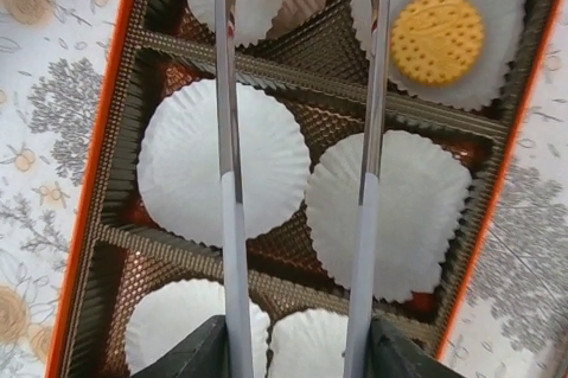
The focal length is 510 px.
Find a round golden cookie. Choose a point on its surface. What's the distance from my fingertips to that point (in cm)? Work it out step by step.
Where the fingertips would meet: at (297, 324), depth ≈ 14.9 cm
Round golden cookie: at (438, 38), depth ≈ 26.6 cm
Forward = object depth - fingertip depth = 26.6 - 14.9 = 11.7 cm
Right of the fingertips ≈ 7.3 cm
Down from the fingertips ≈ -13.5 cm
Total distance = √(forward² + right² + down²) = √(11.7² + 7.3² + (-13.5)²) = 19.3 cm
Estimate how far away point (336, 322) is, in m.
0.303
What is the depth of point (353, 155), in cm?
28.5
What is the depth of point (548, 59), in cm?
27.6
